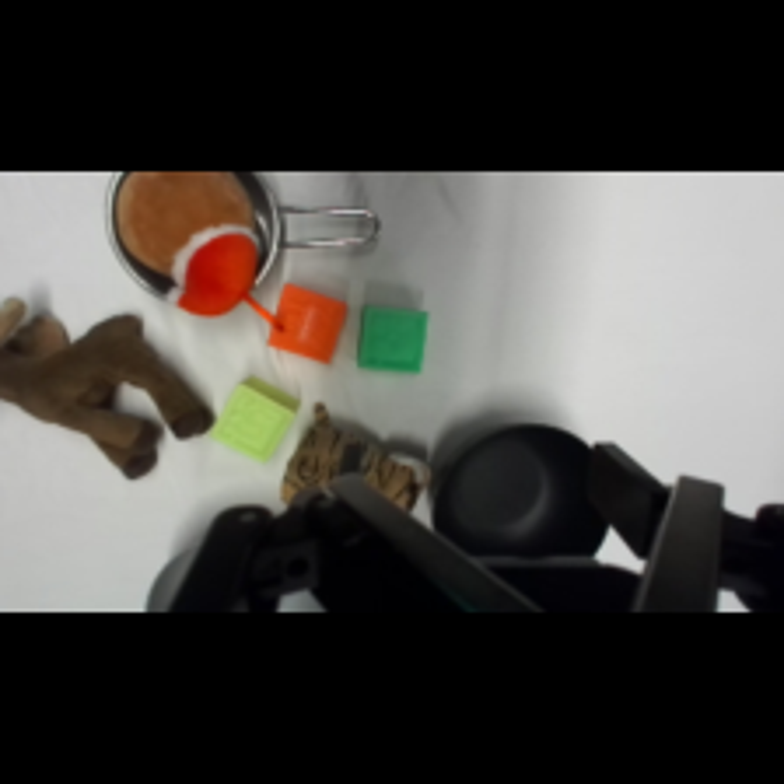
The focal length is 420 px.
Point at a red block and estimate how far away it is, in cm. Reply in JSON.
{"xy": [309, 323], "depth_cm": 35.9}
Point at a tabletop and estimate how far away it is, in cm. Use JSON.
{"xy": [596, 299], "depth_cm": 43.0}
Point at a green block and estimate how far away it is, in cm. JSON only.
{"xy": [393, 337], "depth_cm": 38.2}
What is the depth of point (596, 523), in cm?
44.6
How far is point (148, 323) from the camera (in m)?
0.392
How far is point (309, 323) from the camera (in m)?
0.359
